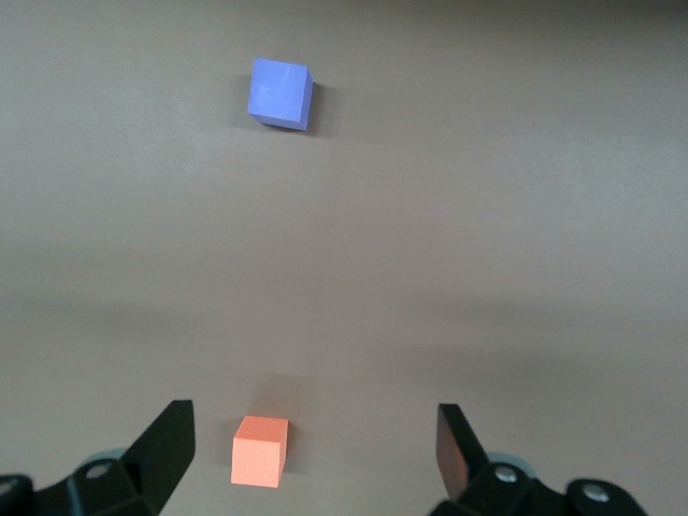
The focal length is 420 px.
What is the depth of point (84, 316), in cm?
56.0
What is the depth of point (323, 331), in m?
0.558
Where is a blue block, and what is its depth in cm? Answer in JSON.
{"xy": [281, 96], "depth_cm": 45.8}
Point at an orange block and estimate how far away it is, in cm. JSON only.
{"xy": [259, 450], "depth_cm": 52.5}
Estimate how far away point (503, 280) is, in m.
0.543
